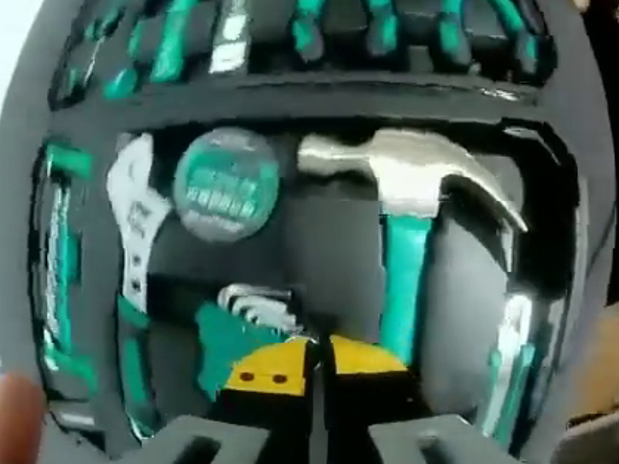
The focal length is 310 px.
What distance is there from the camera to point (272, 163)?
13.8cm

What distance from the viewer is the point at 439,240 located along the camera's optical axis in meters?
0.129

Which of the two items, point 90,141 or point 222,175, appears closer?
point 222,175

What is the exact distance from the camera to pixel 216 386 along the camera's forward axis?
0.147 m

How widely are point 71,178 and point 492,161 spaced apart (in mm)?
262

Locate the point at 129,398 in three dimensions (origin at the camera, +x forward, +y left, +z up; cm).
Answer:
(15.9, 11.7, -11.2)

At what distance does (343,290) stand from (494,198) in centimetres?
7.9

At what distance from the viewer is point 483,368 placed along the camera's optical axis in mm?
123

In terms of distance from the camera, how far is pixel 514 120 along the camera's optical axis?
0.384 ft

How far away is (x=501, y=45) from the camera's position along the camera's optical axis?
126mm

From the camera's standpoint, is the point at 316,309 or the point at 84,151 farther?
the point at 84,151

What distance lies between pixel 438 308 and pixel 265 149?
0.348ft

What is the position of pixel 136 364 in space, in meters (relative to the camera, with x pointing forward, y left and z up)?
(0.157, 0.104, -0.083)

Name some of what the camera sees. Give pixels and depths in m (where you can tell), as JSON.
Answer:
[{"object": "open toolbox", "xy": [25, 141]}, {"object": "hammer", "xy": [409, 195], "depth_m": 0.132}]

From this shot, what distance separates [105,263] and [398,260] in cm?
16.7

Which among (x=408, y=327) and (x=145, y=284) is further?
(x=145, y=284)

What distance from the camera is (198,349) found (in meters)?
0.149

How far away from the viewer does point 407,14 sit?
0.434 feet
